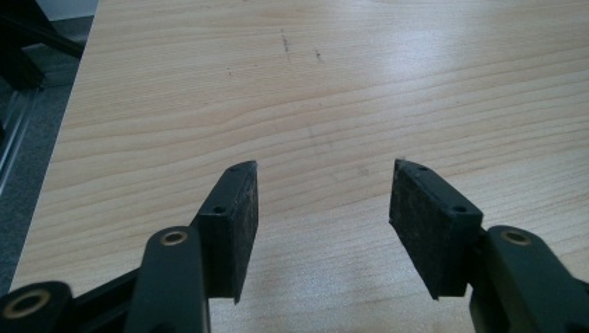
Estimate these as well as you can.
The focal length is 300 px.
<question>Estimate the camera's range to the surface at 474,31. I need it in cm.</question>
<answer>22.7 centimetres</answer>
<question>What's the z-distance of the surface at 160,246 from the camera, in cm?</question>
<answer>6.5 centimetres</answer>
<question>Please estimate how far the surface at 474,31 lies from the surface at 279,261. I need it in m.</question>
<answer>0.224 metres</answer>
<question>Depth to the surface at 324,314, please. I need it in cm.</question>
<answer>12.1 centimetres</answer>
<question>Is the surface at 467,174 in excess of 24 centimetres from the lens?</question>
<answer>nope</answer>
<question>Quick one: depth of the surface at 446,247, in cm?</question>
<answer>7.2 centimetres</answer>
